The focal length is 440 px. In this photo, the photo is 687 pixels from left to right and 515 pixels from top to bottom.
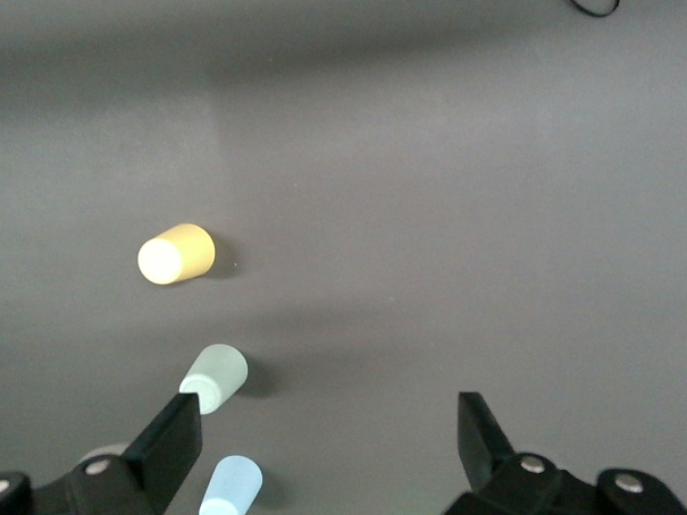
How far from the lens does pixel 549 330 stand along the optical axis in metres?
0.605

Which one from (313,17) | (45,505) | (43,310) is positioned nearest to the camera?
(45,505)

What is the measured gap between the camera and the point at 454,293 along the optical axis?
1.987 ft

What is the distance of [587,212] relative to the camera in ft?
1.878

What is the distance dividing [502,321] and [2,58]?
0.769 meters

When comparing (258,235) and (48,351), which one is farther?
(48,351)

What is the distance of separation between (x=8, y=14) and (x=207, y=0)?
0.882 ft

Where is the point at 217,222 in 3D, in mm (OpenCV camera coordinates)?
(-175, -48, 612)

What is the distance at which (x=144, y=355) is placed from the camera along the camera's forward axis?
2.154ft

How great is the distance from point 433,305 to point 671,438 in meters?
0.397

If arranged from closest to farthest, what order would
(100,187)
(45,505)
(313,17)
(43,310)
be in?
1. (45,505)
2. (313,17)
3. (100,187)
4. (43,310)

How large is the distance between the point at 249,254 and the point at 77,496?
52.8 cm

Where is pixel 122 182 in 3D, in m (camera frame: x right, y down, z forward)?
(-0.308, -0.105, 0.611)

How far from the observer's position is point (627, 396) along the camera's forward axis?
2.016ft

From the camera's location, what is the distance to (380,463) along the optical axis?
66.2 centimetres

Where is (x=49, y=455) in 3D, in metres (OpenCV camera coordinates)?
(-0.466, 0.314, 0.699)

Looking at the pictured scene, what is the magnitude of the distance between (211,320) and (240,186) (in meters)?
0.198

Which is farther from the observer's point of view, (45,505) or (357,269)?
(357,269)

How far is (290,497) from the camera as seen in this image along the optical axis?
0.684 metres

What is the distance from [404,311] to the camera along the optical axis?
2.019 feet

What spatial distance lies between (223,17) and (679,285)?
70.1cm

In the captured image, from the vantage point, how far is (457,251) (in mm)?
595

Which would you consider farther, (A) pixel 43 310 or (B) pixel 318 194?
(A) pixel 43 310
